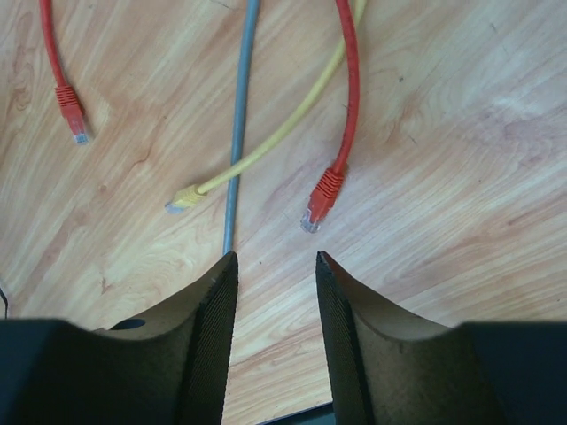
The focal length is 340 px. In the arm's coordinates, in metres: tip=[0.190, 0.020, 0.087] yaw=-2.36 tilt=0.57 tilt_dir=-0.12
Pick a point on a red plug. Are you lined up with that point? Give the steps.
Red plug: pixel (325, 192)
Spot straight below the gripper: (320, 200)
Error right in the image ≈ 0.004 m
Error up in the image ≈ 0.005 m
Image right, in the arm's axes = (cos(yaw), sin(yaw)) = (cos(-2.36), sin(-2.36)) = (-0.710, -0.704)
Image up, in the arm's axes = (-sin(yaw), cos(yaw)) = (0.704, -0.710)
Move = error right * image right + error up * image up = 0.004 * (-0.710, -0.704) + 0.005 * (0.704, -0.710) = (0.001, -0.006) m
Goal = tip + move = (0.190, 0.020) + (0.001, -0.006) = (0.191, 0.014) m
Length of the move = sqrt(0.001^2 + (-0.006)^2) = 0.006 m
Lined up (within 0.02 m)? 0.006 < 0.02, so yes
